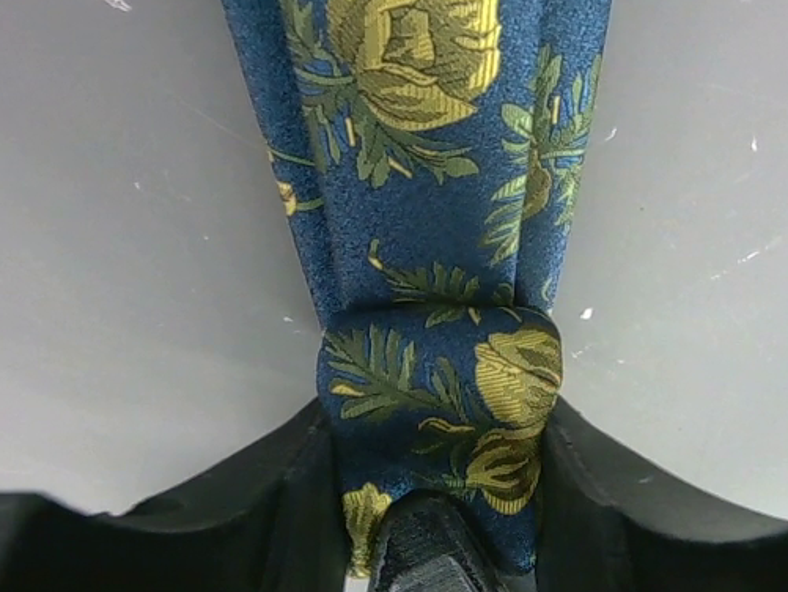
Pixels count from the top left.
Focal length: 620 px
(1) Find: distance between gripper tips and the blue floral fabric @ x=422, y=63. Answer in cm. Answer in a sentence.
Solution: From the fingertips, the distance to the blue floral fabric @ x=422, y=63 comes to 8.6 cm.
